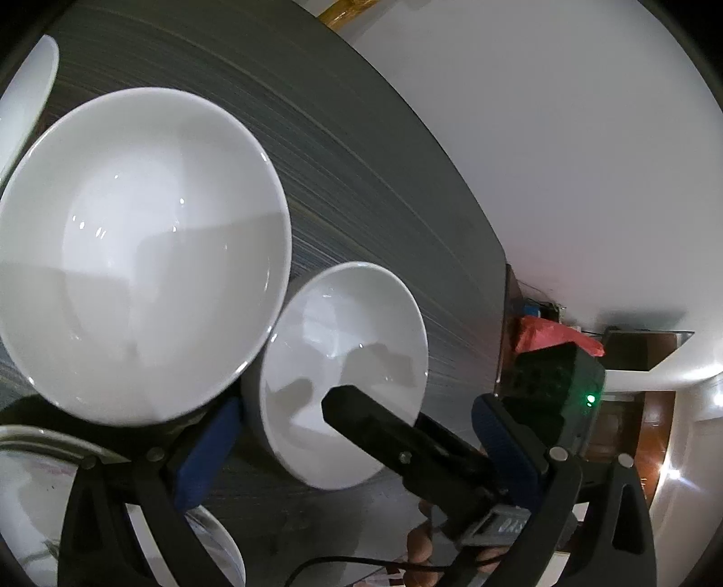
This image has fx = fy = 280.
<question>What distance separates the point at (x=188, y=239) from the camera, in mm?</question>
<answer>Roughly 115 mm from the viewpoint.</answer>
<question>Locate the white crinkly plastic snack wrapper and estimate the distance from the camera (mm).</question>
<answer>No white crinkly plastic snack wrapper in view, so I can't say.</answer>
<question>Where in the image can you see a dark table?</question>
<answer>(x=384, y=149)</answer>
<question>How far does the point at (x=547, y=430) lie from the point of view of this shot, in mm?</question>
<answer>109 mm or so.</answer>
